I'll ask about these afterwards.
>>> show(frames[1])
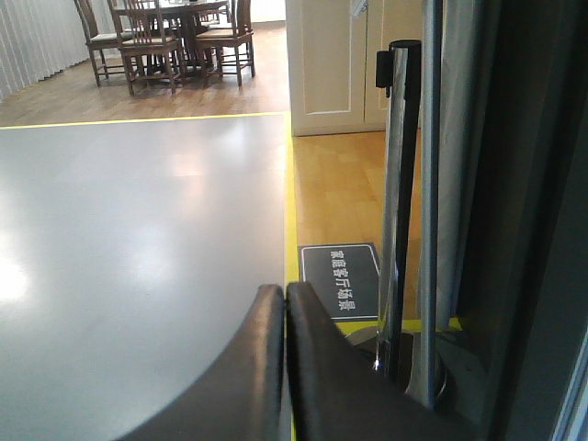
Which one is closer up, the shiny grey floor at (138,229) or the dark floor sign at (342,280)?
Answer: The dark floor sign
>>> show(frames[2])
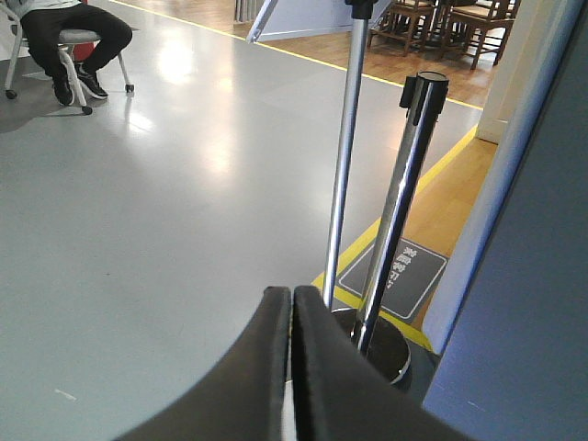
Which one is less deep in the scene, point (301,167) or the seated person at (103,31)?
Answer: Point (301,167)
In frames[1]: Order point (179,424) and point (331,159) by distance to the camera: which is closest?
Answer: Point (179,424)
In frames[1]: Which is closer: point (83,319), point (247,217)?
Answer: Point (83,319)
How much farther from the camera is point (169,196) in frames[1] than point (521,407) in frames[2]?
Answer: 1.66 m
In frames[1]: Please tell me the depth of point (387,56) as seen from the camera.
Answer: ~0.93 m
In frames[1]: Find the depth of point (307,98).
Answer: ~2.90 m
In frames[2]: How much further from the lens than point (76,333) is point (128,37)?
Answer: ~1.38 m
